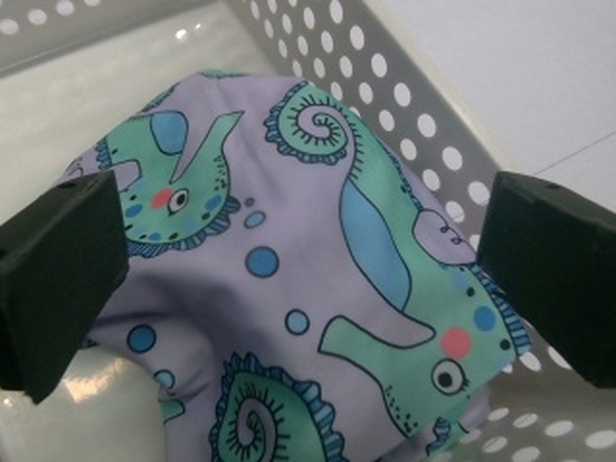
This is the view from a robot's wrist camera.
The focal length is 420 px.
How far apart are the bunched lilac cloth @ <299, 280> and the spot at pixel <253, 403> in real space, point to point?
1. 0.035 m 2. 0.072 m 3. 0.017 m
1
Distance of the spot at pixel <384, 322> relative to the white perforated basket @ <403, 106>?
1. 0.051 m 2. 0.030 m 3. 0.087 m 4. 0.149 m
3
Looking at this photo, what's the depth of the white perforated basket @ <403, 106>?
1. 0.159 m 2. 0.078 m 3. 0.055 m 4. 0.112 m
1
